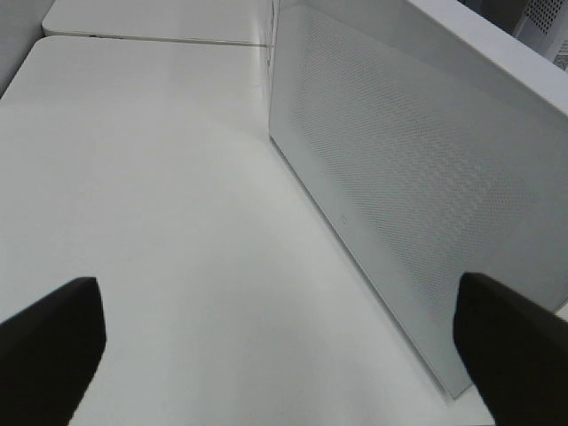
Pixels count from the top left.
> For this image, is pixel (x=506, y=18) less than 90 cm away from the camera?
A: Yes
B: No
A
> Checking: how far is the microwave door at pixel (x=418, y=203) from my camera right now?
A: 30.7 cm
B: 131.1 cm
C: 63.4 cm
A
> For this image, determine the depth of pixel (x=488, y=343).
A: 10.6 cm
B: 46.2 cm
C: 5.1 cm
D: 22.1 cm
A
